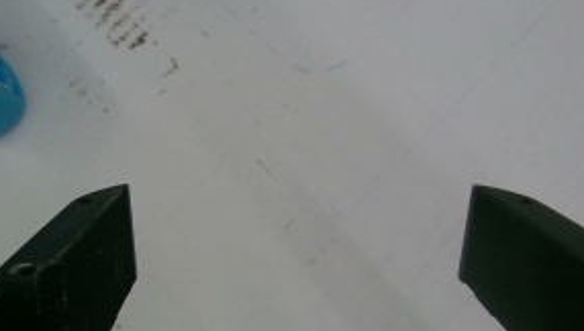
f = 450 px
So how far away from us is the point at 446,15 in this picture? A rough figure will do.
About 32 cm.

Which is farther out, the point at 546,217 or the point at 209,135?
The point at 209,135.

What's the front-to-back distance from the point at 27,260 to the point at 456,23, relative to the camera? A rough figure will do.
About 26 cm.

